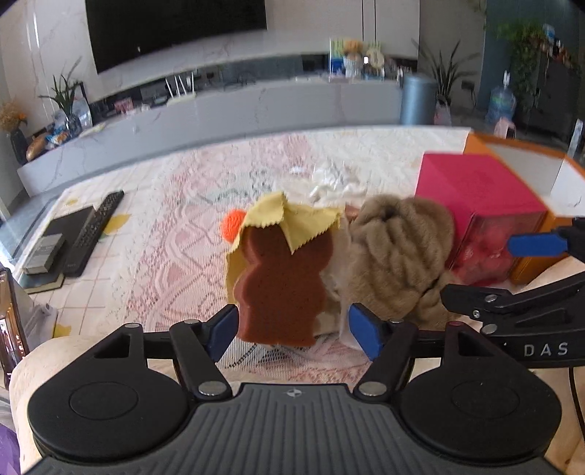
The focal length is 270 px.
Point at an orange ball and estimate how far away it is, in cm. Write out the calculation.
Location: (231, 223)
Endpoints: (224, 240), (237, 209)
Span in the image = √((237 - 224)² + (240 - 209)²) = 34 px
True span ≈ 3.9 cm
Depth = focal length · true span / span in the image = 270 · 3.9 / 34 = 31.0 cm
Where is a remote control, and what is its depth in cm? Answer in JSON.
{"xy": [93, 230], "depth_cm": 38.1}
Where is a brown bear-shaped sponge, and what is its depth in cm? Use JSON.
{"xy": [281, 285], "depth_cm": 21.5}
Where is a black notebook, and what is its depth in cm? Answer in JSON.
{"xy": [69, 223], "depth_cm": 40.9}
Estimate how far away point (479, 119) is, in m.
1.901
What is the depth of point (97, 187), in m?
0.520
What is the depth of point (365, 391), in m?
0.060
